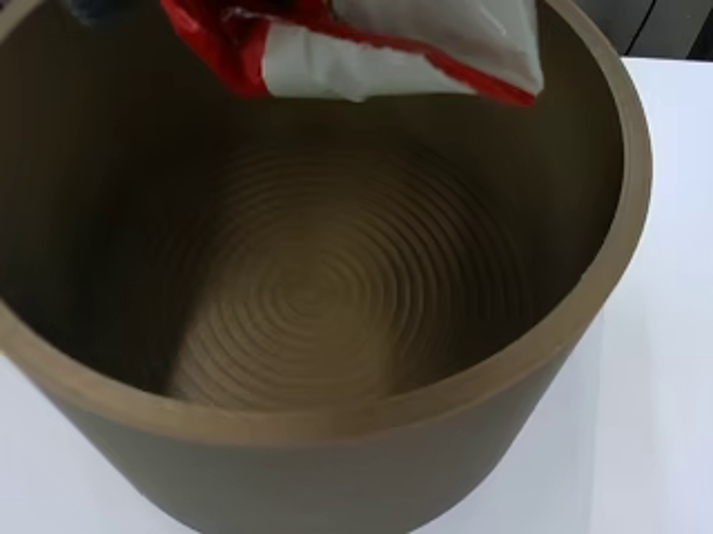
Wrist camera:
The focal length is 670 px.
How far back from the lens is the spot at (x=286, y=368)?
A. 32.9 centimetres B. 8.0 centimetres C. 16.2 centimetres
A
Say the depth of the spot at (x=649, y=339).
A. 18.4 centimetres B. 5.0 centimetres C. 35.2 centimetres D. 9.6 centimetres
C
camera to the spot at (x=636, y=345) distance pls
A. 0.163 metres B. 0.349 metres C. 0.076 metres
B
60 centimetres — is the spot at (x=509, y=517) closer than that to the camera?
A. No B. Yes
B
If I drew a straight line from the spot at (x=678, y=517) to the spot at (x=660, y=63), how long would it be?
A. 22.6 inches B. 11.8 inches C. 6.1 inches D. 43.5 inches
B
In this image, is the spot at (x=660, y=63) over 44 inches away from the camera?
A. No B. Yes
A
